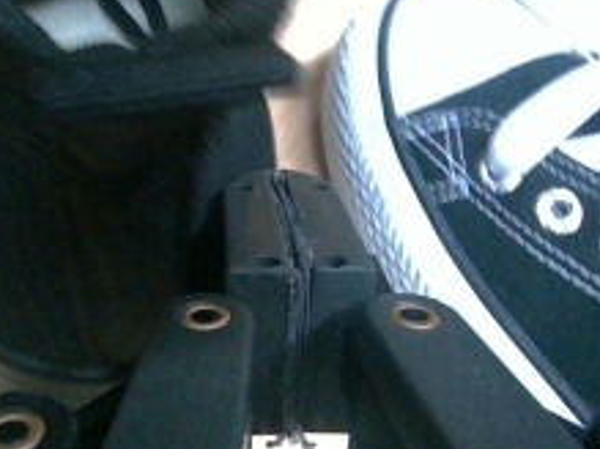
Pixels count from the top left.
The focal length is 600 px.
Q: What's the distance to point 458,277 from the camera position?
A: About 14.1 centimeters
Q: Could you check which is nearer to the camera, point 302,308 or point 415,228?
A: Point 302,308
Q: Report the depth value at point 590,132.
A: About 14.8 centimeters
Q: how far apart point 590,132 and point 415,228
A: About 4.7 centimeters
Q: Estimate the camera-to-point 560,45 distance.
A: About 17.5 centimeters
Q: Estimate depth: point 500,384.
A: About 6.5 centimeters
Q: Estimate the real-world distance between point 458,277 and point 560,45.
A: About 8.0 centimeters
